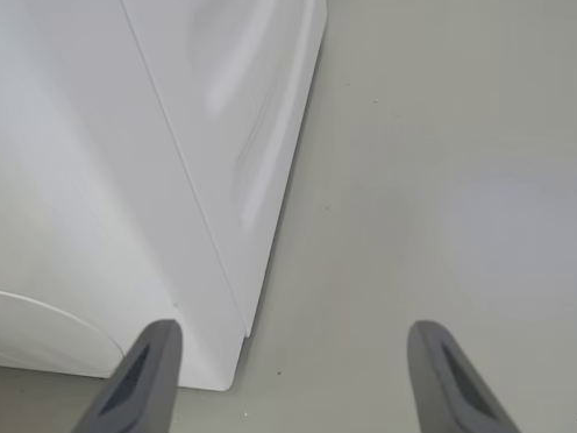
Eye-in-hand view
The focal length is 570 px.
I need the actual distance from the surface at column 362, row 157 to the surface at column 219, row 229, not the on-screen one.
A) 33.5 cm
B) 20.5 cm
B
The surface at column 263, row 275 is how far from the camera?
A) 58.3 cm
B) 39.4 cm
B
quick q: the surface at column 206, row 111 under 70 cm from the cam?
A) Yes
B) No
A
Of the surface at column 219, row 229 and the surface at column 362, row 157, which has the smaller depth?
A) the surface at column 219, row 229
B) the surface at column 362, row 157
A
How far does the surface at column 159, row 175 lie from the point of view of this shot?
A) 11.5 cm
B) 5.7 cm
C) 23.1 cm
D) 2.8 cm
C
